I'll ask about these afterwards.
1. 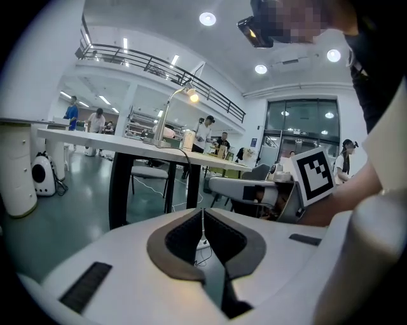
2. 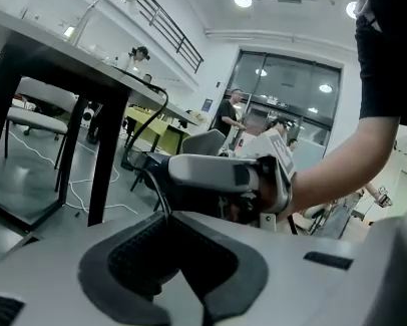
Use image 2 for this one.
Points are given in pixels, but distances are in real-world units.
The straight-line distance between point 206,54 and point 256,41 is 184.8 cm.
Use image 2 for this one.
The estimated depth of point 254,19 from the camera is 373.6 cm.
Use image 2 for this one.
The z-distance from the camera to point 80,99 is 50.6 cm.
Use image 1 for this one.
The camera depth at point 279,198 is 11.0 cm.
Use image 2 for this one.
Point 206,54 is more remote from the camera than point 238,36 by 70.1 cm.
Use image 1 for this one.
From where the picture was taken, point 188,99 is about 301.8 cm away.
